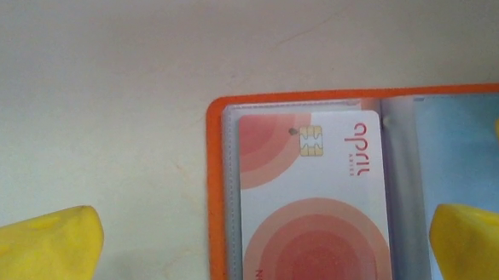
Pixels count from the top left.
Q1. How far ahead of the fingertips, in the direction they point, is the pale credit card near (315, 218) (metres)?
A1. I'd say 0.03 m.

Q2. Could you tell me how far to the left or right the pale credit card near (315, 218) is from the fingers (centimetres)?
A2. 2 cm to the right.

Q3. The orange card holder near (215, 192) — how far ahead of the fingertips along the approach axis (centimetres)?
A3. 3 cm or so.

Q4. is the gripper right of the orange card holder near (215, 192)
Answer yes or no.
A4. yes

